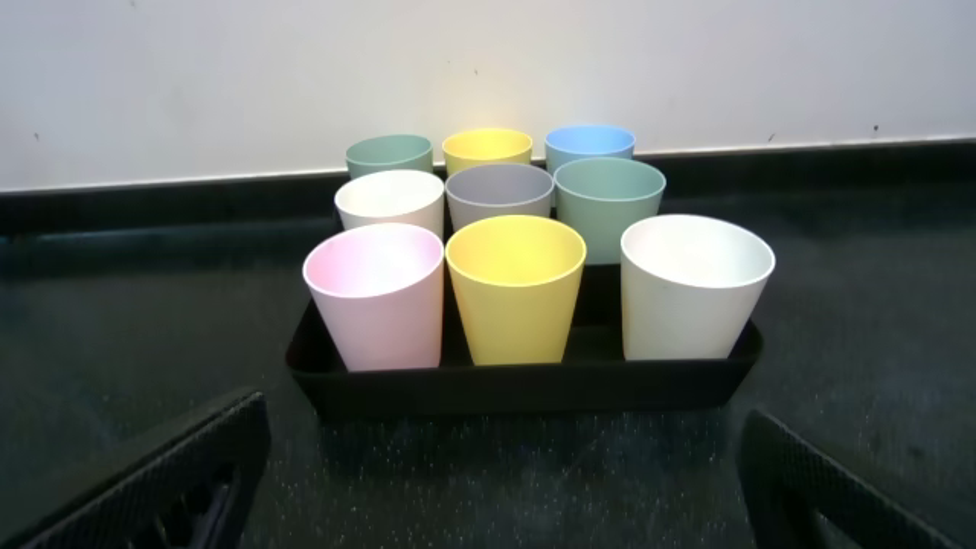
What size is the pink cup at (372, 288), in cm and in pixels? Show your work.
Physical span ≈ 9.0 cm
Opposite edges: (372, 224), (372, 369)
Span in pixels = 369 - 224 = 145 px
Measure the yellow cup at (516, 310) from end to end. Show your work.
Physical span ≈ 9.2 cm
Opposite edges: (516, 215), (516, 363)
Span in pixels = 363 - 215 = 148 px
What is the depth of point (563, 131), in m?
0.44
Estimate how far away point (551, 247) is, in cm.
30.2
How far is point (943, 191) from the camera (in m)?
0.53
